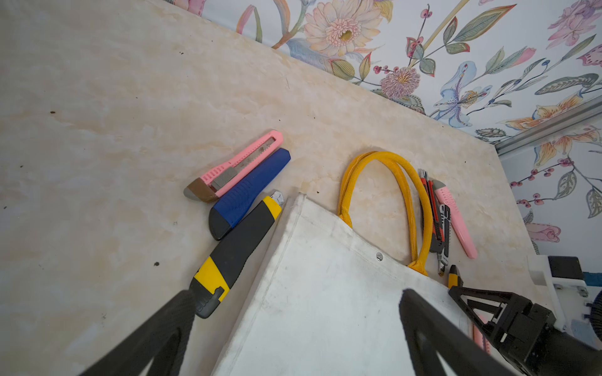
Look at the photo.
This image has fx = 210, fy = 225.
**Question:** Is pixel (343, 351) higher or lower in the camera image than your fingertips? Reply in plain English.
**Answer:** Pixel (343, 351) is lower in the camera image.

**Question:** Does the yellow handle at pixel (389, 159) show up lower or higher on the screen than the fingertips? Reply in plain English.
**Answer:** In the frame, the yellow handle at pixel (389, 159) appears higher than the fingertips.

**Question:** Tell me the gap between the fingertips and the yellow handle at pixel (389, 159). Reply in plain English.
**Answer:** Straight-line range from the fingertips to the yellow handle at pixel (389, 159): 359 mm.

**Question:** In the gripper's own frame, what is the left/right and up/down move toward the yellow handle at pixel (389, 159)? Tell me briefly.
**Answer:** Move 173 mm to the right and 54 mm down.

